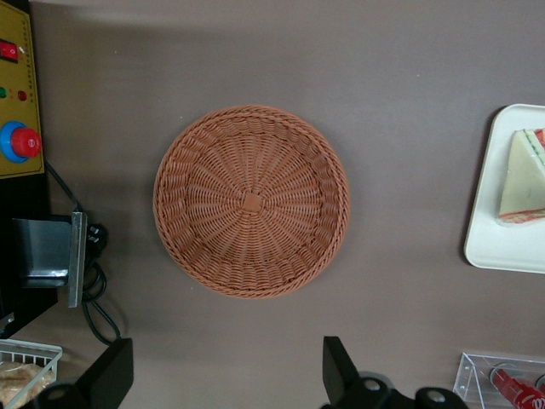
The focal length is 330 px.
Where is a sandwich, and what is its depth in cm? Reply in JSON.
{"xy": [521, 178], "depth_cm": 51.7}
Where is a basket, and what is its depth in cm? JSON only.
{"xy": [253, 202], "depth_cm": 53.3}
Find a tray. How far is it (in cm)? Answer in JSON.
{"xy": [502, 247], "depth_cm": 55.8}
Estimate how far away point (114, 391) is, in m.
0.12
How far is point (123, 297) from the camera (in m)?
0.59
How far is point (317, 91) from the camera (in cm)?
51.2
